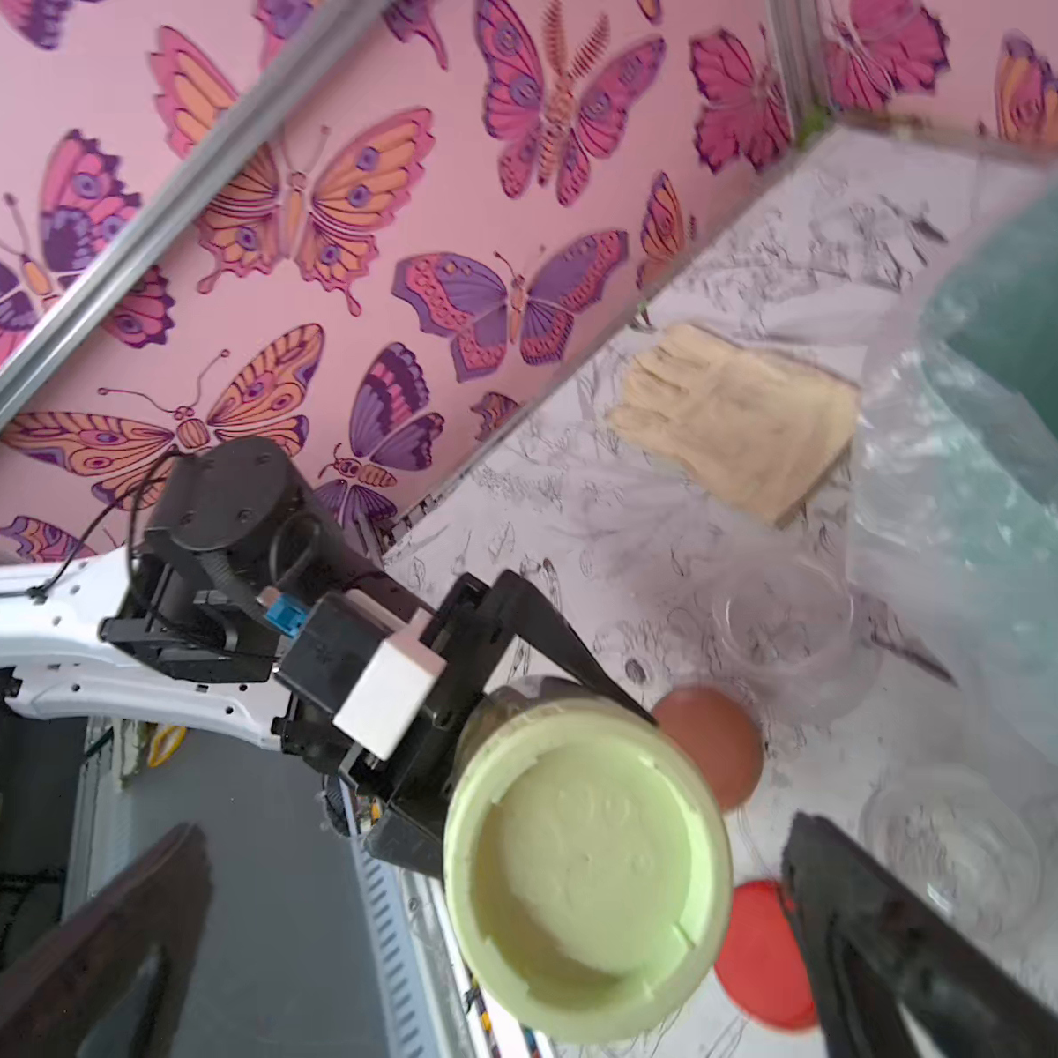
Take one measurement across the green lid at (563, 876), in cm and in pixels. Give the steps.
Actual size: about 8.0 cm
Opposite edges: (448, 907), (724, 834)
Size in the image = sqrt((724 - 448)^2 + (907 - 834)^2) = 285 px
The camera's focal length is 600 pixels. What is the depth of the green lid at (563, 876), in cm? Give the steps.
Distance from the camera = focal length * actual size / size in the image = 600 * 8.0 / 285 = 16.8 cm
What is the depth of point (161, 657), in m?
0.330
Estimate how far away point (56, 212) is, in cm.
51.4
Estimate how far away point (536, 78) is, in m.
0.594
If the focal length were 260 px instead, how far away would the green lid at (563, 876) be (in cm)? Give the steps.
Distance from the camera = focal length * actual size / size in the image = 260 * 8.0 / 285 = 7.3 cm
